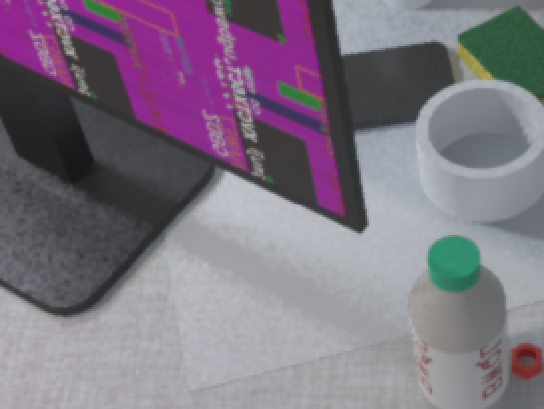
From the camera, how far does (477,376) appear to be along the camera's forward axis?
2.543 feet

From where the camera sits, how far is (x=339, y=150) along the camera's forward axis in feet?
2.286

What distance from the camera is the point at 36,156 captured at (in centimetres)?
98.6

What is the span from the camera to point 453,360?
761mm

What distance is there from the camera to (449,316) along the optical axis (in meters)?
0.740

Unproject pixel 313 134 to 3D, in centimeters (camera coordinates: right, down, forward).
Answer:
(2.2, -3.7, 70.1)

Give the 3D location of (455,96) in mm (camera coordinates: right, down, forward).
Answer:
(130, -76, 931)

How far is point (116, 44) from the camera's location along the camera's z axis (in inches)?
30.17

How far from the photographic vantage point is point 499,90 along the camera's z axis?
92.7 cm

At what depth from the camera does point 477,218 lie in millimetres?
911

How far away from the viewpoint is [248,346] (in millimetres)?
880
